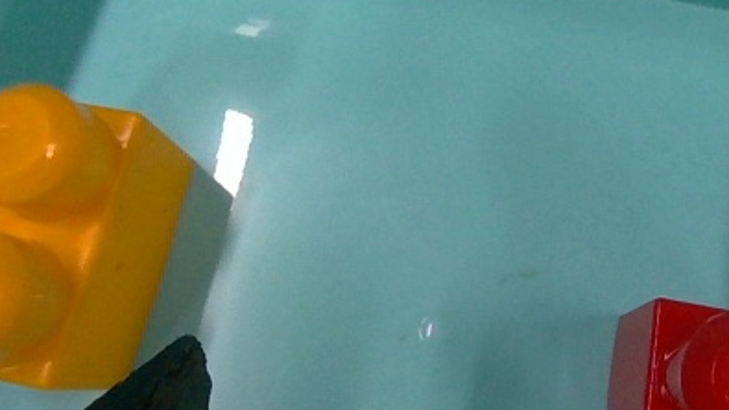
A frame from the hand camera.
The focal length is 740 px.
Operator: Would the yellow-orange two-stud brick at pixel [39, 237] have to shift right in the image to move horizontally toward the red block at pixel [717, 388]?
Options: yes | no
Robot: yes
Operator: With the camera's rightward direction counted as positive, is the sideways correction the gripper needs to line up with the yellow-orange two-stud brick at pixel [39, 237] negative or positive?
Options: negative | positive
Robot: negative
